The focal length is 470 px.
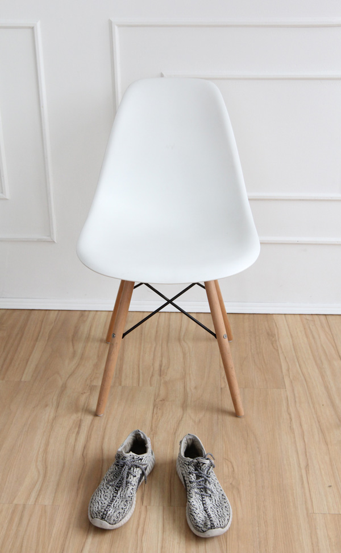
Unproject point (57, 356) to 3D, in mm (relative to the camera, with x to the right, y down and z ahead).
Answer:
(-376, 265, 1581)

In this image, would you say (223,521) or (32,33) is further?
(32,33)

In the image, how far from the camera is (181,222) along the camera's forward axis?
1.39m

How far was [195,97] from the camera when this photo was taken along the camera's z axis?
4.57ft

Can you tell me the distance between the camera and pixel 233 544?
3.31ft

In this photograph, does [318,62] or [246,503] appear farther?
[318,62]

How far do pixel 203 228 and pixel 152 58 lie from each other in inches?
23.4

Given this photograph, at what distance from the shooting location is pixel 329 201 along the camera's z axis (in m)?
1.67

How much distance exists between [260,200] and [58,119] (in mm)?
741

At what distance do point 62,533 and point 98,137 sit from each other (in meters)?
1.18

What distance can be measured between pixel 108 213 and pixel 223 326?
458mm

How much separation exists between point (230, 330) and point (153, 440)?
513mm

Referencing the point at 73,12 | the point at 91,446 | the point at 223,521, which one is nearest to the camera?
the point at 223,521

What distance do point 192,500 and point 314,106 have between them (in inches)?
48.6

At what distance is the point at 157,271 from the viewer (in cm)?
113

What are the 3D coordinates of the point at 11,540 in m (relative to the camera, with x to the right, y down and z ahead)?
(-0.34, 0.56, 1.01)

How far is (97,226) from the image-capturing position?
1301 mm

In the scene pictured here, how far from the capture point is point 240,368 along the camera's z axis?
5.00 feet

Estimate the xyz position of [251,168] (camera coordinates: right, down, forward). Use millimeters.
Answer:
(279, -373, 1637)

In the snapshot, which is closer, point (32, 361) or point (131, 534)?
point (131, 534)

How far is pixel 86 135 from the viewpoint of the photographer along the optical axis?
63.2 inches

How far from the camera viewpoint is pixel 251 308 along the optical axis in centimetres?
181

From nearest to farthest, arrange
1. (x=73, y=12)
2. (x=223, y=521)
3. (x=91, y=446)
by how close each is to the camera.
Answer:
(x=223, y=521)
(x=91, y=446)
(x=73, y=12)
